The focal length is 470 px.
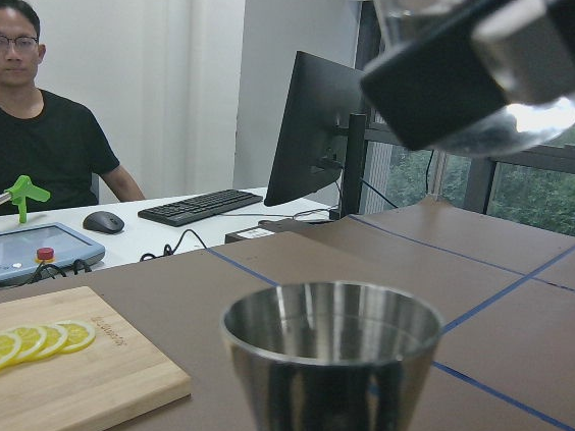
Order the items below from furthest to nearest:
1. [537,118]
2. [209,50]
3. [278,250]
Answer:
[209,50] > [278,250] > [537,118]

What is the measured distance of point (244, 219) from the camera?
54.49 inches

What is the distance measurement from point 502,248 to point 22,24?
56.09 inches

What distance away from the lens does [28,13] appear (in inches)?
55.22

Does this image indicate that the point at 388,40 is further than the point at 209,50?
No

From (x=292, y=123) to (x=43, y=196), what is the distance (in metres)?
0.705

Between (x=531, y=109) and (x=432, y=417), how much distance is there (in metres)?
0.411

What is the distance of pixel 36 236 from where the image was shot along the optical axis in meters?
0.998

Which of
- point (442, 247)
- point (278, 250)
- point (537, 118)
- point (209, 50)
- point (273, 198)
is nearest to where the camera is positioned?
point (537, 118)

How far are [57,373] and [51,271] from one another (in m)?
0.524

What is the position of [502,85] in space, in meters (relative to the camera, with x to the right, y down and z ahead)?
(0.039, -0.024, 0.087)

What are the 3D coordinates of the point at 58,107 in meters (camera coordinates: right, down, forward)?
(-0.750, -0.354, 1.548)

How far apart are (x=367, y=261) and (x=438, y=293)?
14.7cm

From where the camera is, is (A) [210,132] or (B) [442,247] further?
(A) [210,132]

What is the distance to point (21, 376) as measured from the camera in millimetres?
404

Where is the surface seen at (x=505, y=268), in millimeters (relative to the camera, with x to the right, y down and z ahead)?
(393, 96, 859)

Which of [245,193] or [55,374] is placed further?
[245,193]

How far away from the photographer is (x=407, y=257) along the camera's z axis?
87.0cm

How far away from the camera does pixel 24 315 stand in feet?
1.656

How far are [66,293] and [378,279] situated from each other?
0.448 metres

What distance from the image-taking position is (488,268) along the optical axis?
85.0cm

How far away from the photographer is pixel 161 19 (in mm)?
2562

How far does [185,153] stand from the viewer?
2689mm
